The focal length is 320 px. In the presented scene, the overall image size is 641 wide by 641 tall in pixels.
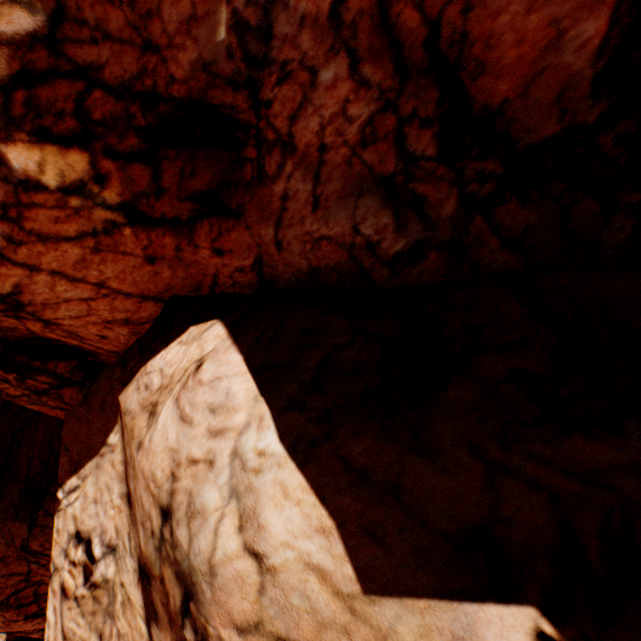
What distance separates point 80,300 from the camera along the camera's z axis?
5.65 m

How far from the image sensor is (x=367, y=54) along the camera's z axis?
385 cm

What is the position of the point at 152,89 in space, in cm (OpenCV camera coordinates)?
(-223, -307, 426)

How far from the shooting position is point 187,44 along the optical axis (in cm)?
398

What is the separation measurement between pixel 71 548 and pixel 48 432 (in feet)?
26.1

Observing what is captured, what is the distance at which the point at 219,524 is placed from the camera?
11.8ft

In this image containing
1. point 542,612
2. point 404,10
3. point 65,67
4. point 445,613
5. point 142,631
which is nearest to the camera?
point 542,612

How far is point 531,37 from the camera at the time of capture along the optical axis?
3324 mm

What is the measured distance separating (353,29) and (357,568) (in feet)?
18.6

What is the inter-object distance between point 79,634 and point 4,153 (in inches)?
291

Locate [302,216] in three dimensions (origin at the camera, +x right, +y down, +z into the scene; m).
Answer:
(-0.26, -1.54, 4.77)

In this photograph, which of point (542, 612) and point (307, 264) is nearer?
point (542, 612)

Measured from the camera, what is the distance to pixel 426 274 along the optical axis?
4691 mm

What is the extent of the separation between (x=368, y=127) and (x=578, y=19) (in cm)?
219

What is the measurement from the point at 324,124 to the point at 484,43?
1908 millimetres

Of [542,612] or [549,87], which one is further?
[549,87]

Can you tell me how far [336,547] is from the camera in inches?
120

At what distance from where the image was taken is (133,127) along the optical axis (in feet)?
15.0

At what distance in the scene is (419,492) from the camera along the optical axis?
2832 millimetres

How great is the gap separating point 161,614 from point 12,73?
7077 millimetres

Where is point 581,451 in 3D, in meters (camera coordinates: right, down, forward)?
(2.21, 1.10, 2.71)

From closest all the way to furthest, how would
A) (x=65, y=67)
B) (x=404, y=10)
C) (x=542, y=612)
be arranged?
(x=542, y=612) < (x=404, y=10) < (x=65, y=67)

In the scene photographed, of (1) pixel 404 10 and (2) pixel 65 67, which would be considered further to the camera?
(2) pixel 65 67
